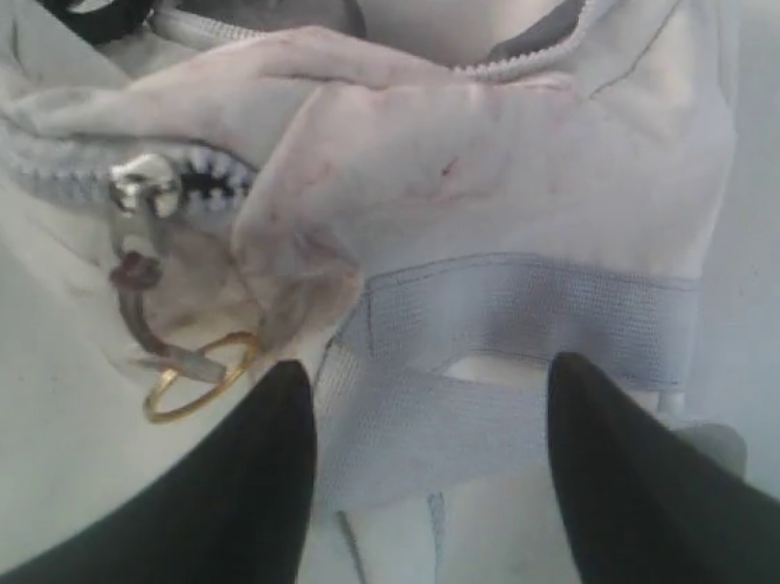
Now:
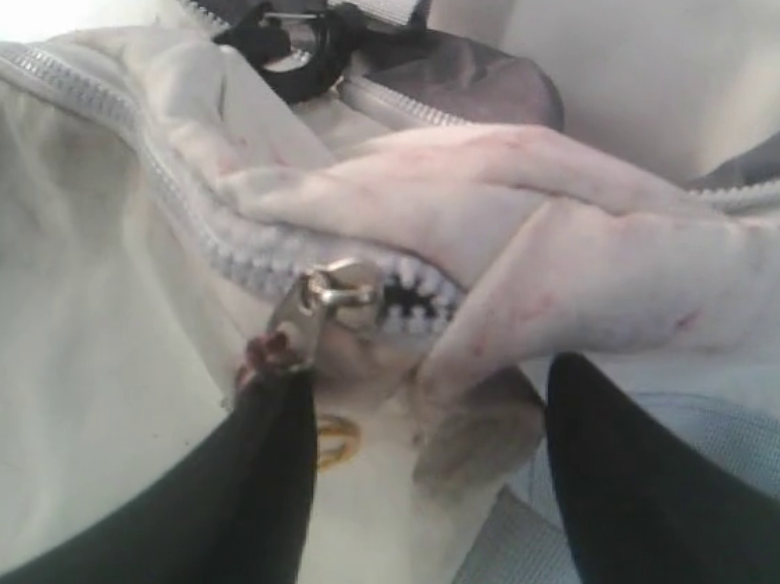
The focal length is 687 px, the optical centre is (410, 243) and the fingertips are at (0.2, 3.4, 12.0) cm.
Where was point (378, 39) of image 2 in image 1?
out of view
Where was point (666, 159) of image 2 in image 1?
[463, 53]
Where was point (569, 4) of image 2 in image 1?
out of view
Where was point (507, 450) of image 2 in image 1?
[332, 307]
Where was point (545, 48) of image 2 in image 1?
out of view
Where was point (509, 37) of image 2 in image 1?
out of view
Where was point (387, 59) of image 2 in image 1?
out of view
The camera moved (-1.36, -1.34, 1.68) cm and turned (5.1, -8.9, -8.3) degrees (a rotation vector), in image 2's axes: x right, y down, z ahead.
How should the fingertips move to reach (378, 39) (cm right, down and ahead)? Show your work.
Match in image 1: out of view, so can't triangulate
Estimated depth: about 21.7 cm
Right of the camera = (x - centre x) * depth / focal length = (378 - 410) * 21.7 / 687 = -1.0 cm
Down from the camera = (y - centre y) * depth / focal length = (39 - 243) * 21.7 / 687 = -6.4 cm
From the fingertips = (right, down, depth) - fingertips = (-1.0, -6.4, 21.7) - (0.2, 3.4, 12.0) = (-1.2, -9.8, 9.7) cm
Between the fingers? no
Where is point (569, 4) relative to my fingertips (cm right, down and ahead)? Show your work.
Match in image 1: out of view, so can't triangulate
Estimated depth: about 24.1 cm
Right of the camera = (x - centre x) * depth / focal length = (569 - 410) * 24.1 / 687 = 5.6 cm
Down from the camera = (y - centre y) * depth / focal length = (4 - 243) * 24.1 / 687 = -8.4 cm
From the fingertips = (right, down, depth) - fingertips = (5.6, -8.4, 24.1) - (0.2, 3.4, 12.0) = (5.4, -11.8, 12.1) cm
Between the fingers? no
